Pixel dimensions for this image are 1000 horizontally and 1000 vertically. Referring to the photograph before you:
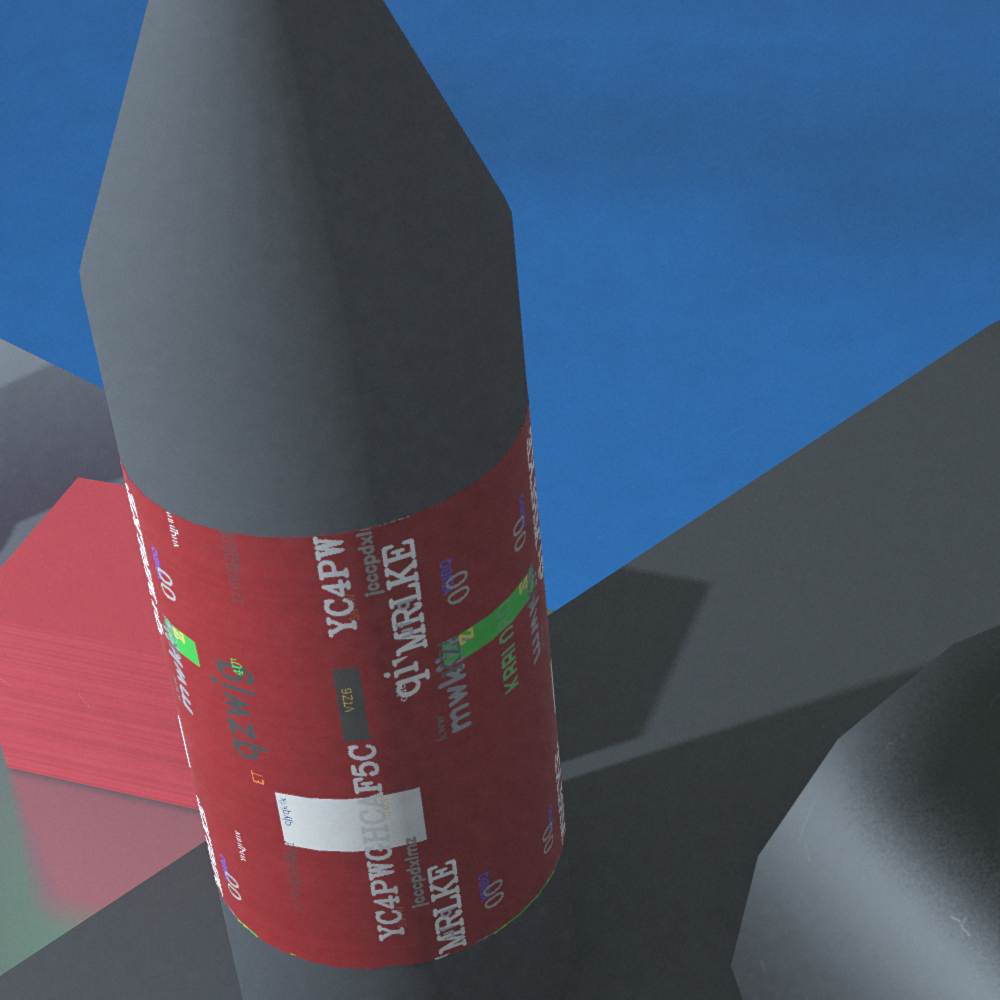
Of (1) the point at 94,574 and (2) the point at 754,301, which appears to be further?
(2) the point at 754,301

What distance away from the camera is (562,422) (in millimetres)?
1778

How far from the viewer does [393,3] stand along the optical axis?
246.9 cm

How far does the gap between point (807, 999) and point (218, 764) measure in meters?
0.186

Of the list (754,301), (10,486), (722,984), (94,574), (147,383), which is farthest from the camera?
(754,301)

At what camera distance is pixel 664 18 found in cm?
238.0

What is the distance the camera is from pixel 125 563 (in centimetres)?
53.2

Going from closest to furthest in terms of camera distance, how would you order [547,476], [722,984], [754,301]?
[722,984] < [547,476] < [754,301]

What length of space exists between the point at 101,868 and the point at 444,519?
18.8 centimetres

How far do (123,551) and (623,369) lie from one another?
4.325ft

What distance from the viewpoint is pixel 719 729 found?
0.542 metres

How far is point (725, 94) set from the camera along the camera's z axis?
222.3cm

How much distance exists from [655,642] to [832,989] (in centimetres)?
32.2

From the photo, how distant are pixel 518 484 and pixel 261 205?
0.257ft

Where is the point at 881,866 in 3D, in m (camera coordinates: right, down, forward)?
(0.043, 0.041, 0.246)

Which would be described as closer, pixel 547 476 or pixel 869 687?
pixel 869 687

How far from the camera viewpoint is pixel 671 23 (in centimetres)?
236.9

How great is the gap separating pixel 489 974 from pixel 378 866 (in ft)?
0.146

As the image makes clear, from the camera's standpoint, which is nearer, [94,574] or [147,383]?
[147,383]

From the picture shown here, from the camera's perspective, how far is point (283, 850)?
421 millimetres

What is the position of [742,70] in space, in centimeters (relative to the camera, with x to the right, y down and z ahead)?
(25.2, -44.7, 226.4)

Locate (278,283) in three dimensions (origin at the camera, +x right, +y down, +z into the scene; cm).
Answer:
(-3.5, -3.4, 34.7)

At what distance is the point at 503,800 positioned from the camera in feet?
1.393
